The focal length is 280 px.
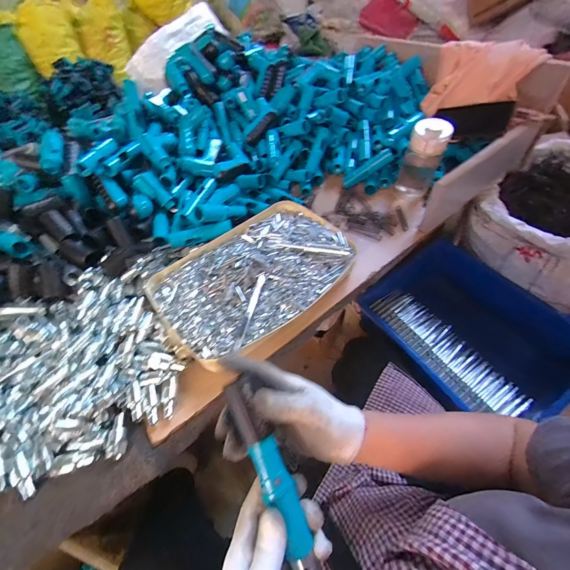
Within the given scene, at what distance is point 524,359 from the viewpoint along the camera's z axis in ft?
2.12

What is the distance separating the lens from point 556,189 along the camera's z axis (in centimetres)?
79.1

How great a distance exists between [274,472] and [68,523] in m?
0.27

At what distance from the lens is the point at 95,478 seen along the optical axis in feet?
1.12

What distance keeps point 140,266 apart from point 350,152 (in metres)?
0.56

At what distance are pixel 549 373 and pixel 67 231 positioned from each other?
1.04 metres

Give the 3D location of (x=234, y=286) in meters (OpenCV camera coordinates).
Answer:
(-0.079, 0.002, 0.434)

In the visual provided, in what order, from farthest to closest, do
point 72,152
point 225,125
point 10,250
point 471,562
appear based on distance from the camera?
point 225,125
point 72,152
point 10,250
point 471,562

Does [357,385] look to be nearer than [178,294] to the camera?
No

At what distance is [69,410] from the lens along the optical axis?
0.37 m

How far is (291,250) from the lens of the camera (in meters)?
0.50

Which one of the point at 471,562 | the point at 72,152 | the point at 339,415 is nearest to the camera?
the point at 471,562

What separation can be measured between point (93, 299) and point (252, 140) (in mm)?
516

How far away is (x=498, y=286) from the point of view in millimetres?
658

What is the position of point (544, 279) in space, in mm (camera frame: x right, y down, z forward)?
(564, -12, 604)

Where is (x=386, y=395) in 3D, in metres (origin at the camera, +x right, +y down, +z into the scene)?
(0.198, 0.214, 0.539)

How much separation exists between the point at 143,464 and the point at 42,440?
0.481 ft

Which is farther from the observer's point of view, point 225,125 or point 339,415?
point 225,125

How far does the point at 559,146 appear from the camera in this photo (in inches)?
31.86

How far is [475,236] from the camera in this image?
0.71 meters

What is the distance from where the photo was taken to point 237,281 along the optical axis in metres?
0.44

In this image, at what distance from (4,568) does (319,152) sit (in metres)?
0.85
